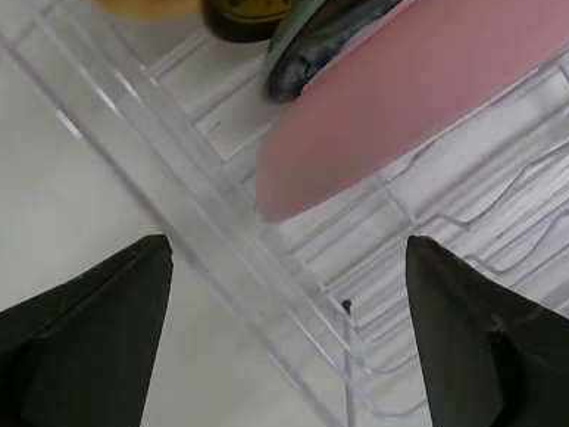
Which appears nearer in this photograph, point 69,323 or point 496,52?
point 69,323

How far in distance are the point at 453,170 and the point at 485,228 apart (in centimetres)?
4.2

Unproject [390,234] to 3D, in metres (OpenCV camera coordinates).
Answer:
(0.062, 0.012, 0.334)

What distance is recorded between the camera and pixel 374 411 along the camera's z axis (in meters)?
0.361

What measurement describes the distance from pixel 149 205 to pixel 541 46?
0.249 meters

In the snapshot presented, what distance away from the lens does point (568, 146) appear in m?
0.323

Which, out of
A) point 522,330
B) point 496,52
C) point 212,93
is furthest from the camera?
point 212,93

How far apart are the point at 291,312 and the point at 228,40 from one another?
0.169 metres

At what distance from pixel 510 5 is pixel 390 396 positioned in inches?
11.65

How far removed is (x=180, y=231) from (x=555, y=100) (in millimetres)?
225

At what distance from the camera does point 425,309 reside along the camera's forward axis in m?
0.126

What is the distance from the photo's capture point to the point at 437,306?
11.4cm

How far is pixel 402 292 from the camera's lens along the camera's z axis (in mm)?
344

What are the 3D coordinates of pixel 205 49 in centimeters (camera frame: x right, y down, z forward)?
(-4.2, -8.7, 30.4)

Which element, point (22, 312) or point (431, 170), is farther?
point (431, 170)

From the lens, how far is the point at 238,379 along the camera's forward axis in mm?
355

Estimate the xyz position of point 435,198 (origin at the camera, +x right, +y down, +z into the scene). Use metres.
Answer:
(0.087, -0.009, 0.329)

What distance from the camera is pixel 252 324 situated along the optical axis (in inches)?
13.49

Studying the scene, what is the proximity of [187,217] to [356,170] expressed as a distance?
0.207 metres

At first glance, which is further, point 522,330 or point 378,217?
point 378,217

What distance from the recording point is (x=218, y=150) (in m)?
0.318

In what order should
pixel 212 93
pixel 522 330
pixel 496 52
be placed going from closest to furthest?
pixel 522 330 → pixel 496 52 → pixel 212 93

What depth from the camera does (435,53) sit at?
0.383ft
